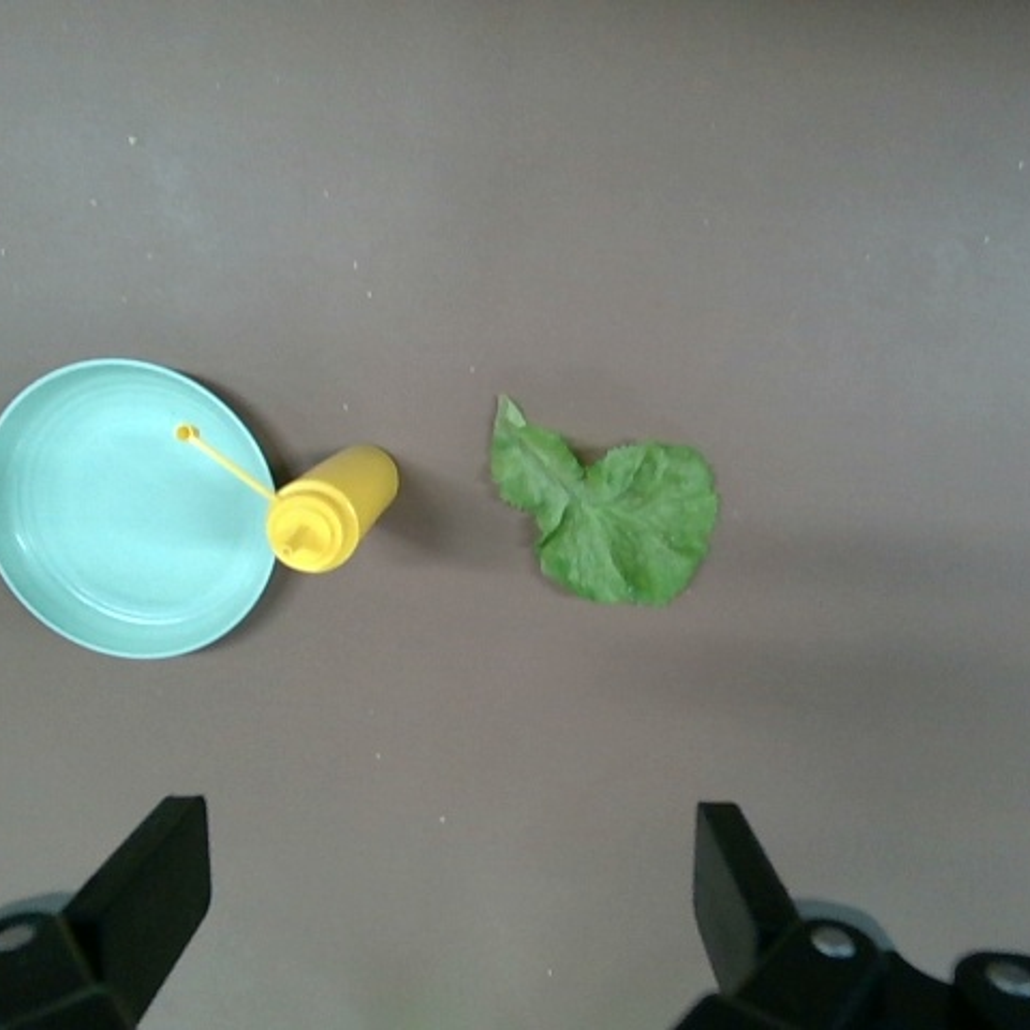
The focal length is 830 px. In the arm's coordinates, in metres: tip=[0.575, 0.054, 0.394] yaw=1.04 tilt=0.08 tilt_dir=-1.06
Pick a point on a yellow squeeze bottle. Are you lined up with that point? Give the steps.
Yellow squeeze bottle: pixel (320, 516)
Where the gripper would land: (514, 500)
Offset right in the image ≈ -0.090 m
Offset up in the image ≈ 0.018 m
Image right, in the arm's axes = (cos(yaw), sin(yaw)) = (cos(1.04), sin(1.04)) = (0.506, 0.862)
Image up, in the arm's axes = (-sin(yaw), cos(yaw)) = (-0.862, 0.506)
Move = offset right × image right + offset up × image up = -0.090 × (0.506, 0.862) + 0.018 × (-0.862, 0.506) = (-0.061, -0.068) m
Goal = tip + move = (0.575, 0.054) + (-0.061, -0.068) = (0.514, -0.014) m
Distance to move = √((-0.061)² + (-0.068)²) = 0.091 m
Lined up (within 0.02 m)? 0.091 ≥ 0.02, so no
